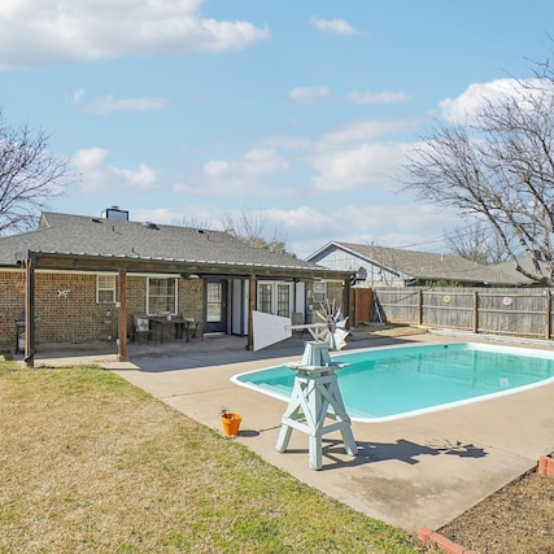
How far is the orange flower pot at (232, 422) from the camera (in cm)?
535.5
